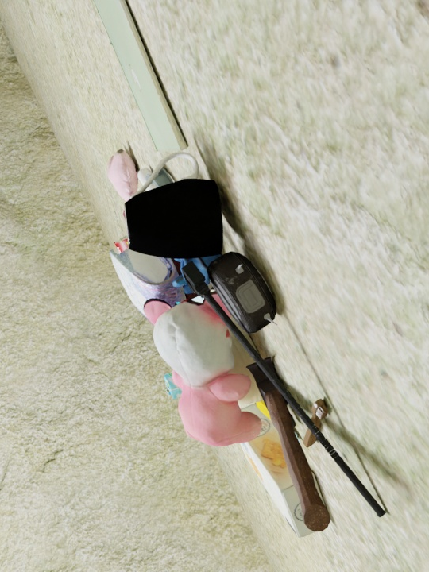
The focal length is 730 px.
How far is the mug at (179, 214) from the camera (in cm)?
80.0
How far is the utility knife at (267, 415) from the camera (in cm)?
107.8
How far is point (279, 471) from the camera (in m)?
1.11
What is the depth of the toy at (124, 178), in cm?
132.5
